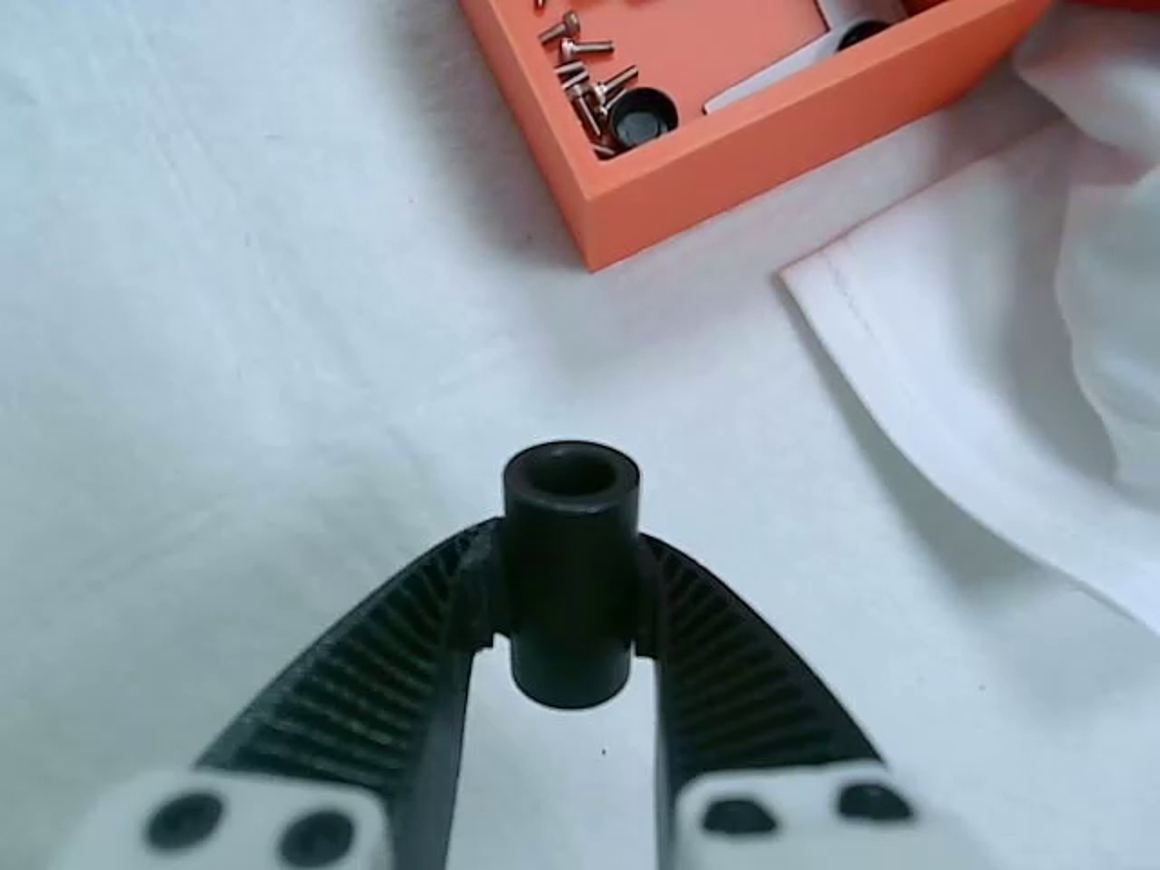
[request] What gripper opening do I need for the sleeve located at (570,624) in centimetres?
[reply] 2 centimetres
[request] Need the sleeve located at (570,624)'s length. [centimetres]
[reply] 4 centimetres
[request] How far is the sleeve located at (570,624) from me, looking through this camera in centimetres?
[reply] 12 centimetres
